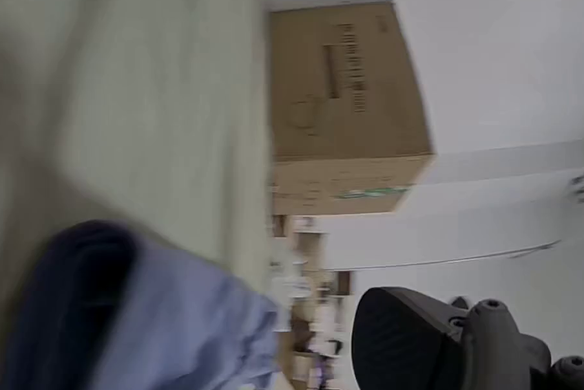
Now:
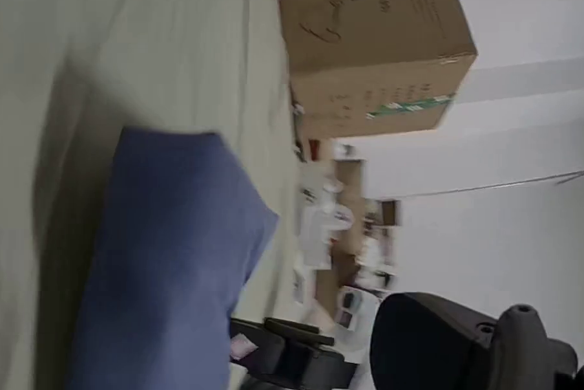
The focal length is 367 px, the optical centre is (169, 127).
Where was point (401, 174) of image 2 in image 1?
[358, 248]
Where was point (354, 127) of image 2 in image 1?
[320, 207]
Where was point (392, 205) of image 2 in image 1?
[347, 276]
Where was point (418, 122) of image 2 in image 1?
[378, 205]
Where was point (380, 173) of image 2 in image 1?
[338, 247]
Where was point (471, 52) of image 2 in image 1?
[429, 153]
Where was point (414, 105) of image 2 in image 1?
[375, 191]
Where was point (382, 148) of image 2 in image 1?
[342, 224]
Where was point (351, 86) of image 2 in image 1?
[321, 174]
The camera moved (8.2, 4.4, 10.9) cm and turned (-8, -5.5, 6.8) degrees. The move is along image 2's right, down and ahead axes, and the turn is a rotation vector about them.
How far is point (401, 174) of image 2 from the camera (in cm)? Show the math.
In image 1: (358, 248)
Lens distortion: too large to triangulate
Depth ≈ 264.1 cm
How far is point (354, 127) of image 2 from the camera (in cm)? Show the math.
In image 1: (320, 207)
Lens distortion: too large to triangulate
Depth ≈ 112.6 cm
